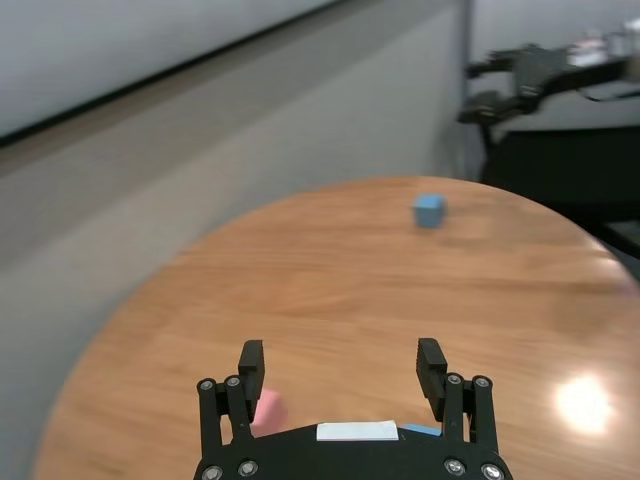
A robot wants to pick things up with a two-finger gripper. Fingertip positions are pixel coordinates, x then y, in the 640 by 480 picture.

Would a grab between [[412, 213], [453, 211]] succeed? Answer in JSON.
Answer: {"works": true}

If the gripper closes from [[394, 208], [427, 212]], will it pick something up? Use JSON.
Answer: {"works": false, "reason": "finger_hits_object"}

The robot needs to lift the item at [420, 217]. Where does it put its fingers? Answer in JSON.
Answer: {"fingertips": [[411, 215], [451, 219]]}

